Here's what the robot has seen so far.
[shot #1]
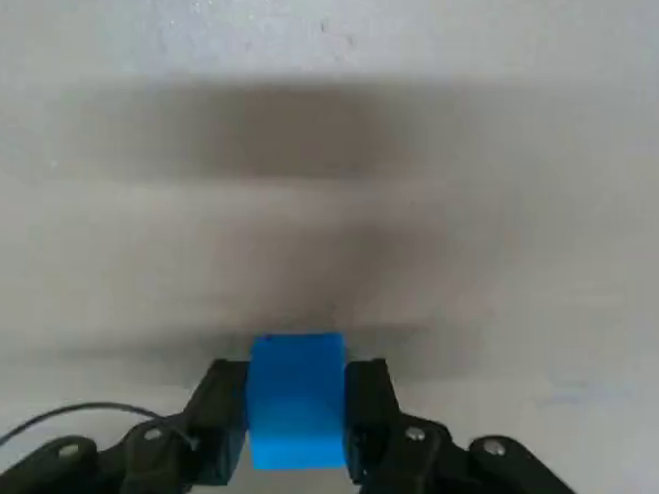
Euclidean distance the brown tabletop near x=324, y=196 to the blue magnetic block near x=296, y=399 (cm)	7
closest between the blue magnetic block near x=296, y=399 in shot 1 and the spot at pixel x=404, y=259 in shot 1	blue magnetic block near x=296, y=399 in shot 1
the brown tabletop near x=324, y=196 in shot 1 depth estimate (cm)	15
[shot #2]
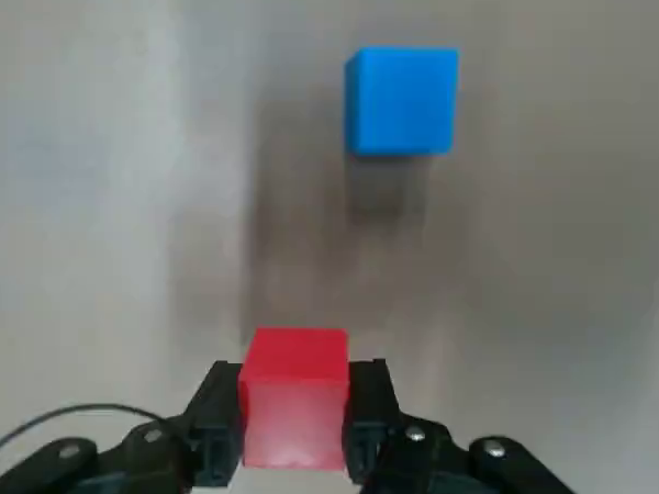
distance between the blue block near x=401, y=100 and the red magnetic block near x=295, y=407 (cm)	11
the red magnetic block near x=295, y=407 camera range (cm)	12
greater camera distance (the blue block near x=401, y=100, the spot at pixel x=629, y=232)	spot at pixel x=629, y=232
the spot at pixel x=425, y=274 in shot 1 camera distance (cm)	16
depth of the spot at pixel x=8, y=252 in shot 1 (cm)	15
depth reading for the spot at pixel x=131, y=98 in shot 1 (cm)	14
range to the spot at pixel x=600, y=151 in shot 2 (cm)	20
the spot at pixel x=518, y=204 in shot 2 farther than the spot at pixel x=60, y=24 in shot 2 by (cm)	4
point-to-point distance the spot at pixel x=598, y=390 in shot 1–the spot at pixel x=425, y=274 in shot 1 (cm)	10
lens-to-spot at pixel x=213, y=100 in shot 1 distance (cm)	14
